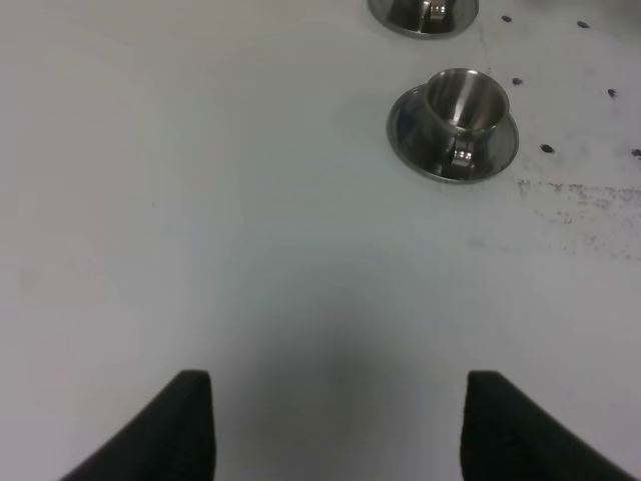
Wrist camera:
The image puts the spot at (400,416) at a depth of 0.357 metres.
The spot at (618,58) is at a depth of 0.570 metres.
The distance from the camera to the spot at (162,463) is 0.090 metres.
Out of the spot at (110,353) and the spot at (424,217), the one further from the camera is the spot at (424,217).
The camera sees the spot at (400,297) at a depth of 0.404 metres.
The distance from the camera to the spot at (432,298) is 0.405 metres.
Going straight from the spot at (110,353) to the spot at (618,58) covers 0.508 metres.
